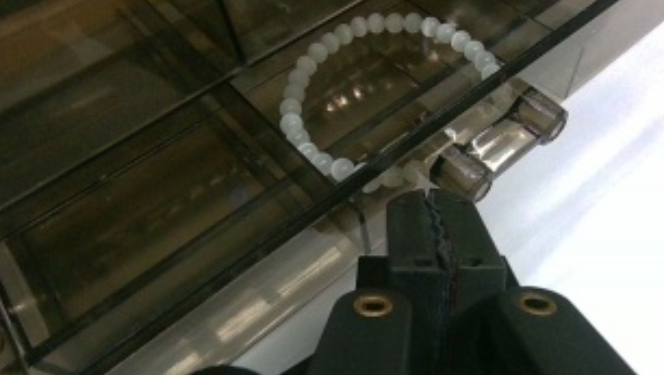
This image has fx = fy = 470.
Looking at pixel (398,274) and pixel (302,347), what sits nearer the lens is pixel (398,274).
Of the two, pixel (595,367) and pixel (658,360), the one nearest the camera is pixel (595,367).
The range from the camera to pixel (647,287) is 132mm.
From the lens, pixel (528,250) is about 144mm away.
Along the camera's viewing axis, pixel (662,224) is 142mm out.
